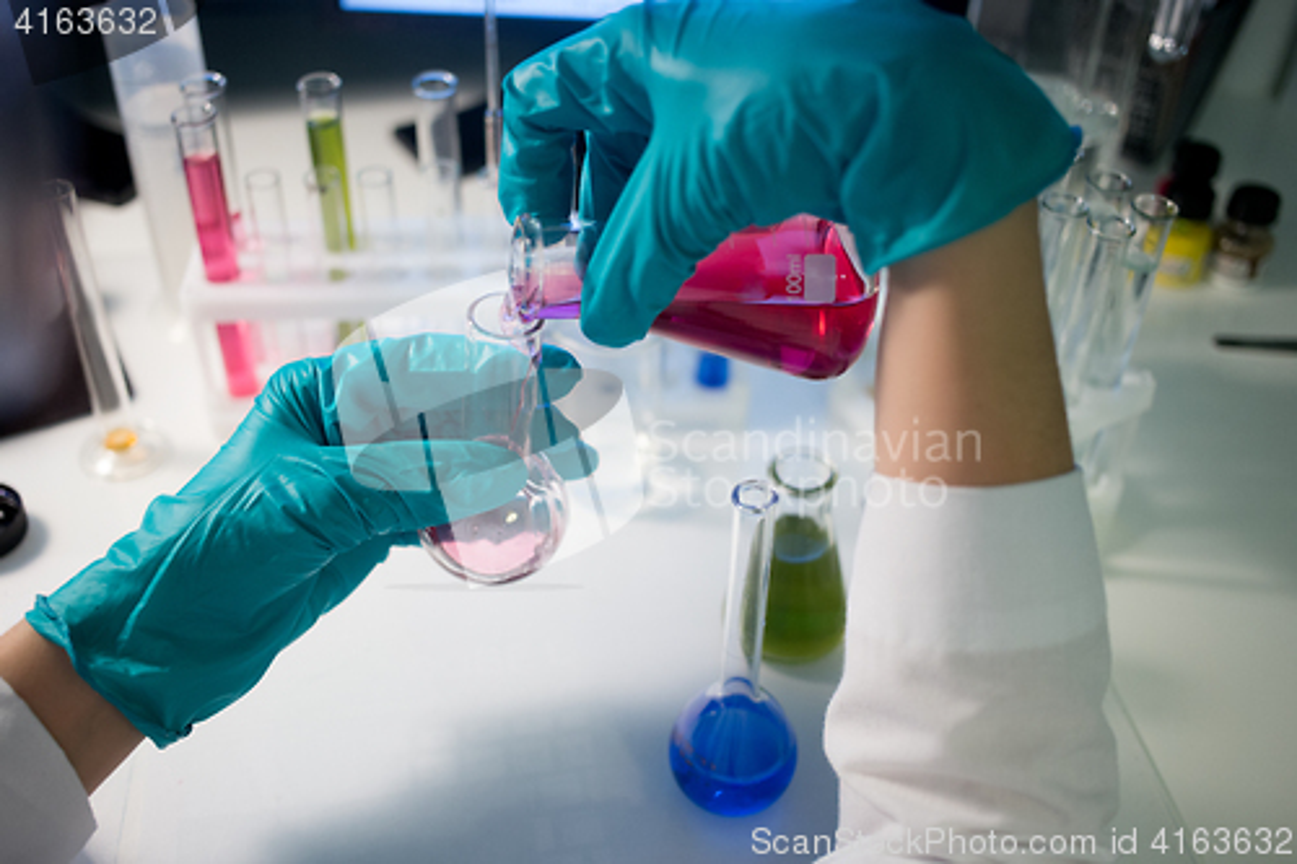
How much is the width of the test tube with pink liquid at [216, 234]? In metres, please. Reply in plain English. Roughly 0.017m.
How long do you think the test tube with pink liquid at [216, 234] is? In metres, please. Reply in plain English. Estimated 0.146m.
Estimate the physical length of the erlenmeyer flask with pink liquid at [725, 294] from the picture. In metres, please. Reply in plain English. I'd put the erlenmeyer flask with pink liquid at [725, 294] at 0.140m.
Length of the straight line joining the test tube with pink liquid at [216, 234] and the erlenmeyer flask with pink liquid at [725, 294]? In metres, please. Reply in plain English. 0.290m
